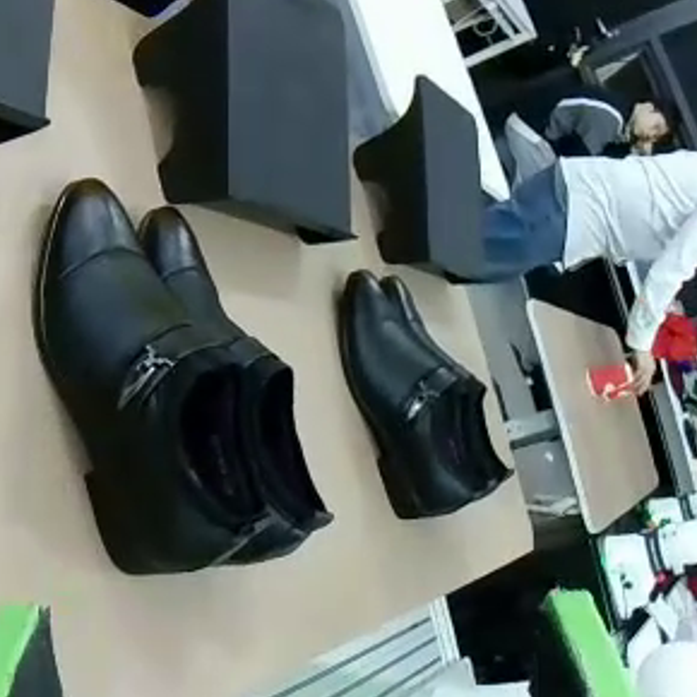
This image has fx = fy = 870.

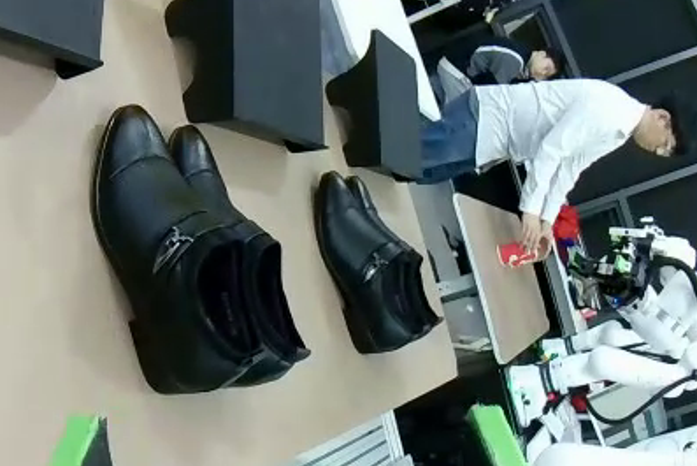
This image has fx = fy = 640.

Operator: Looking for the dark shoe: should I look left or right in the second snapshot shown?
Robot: left
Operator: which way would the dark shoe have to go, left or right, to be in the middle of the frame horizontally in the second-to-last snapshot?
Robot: right
